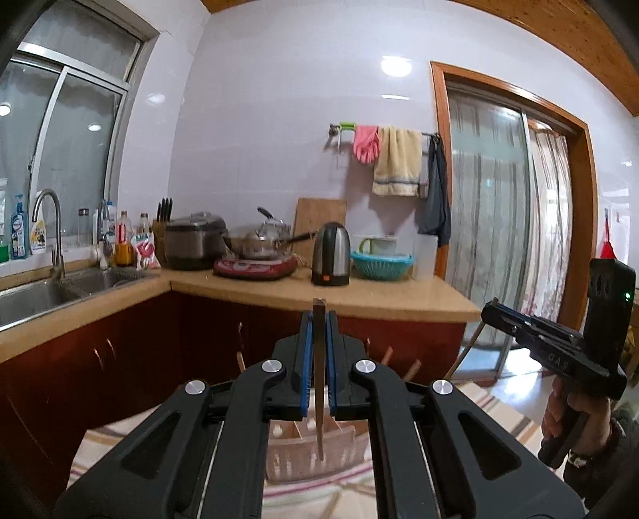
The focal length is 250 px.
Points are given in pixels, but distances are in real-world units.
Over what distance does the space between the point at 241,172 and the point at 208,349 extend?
975mm

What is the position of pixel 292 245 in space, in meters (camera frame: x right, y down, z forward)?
(-0.133, -0.062, 1.191)

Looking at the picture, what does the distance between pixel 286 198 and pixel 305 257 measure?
0.341 m

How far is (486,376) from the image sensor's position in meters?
1.369

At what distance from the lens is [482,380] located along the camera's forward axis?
135.1 cm

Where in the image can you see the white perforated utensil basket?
(315, 455)

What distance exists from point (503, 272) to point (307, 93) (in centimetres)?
168.3

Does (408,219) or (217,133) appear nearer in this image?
(408,219)

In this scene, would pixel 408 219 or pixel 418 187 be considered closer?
pixel 418 187

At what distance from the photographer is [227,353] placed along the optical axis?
32.74 inches

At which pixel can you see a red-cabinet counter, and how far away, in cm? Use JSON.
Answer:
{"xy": [358, 299], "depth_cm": 77.6}

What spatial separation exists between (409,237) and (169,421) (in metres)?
1.285

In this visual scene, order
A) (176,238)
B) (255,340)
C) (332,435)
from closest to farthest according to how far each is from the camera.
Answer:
(332,435) → (255,340) → (176,238)

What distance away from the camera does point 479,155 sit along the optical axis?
1.264m

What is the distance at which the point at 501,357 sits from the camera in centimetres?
133.5

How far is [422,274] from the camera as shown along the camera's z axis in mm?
1031

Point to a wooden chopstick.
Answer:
(318,379)

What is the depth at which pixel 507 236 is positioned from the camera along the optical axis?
1.294 metres

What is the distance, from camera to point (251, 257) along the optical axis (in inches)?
38.22

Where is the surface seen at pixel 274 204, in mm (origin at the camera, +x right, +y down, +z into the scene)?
(-248, -292, 1308)
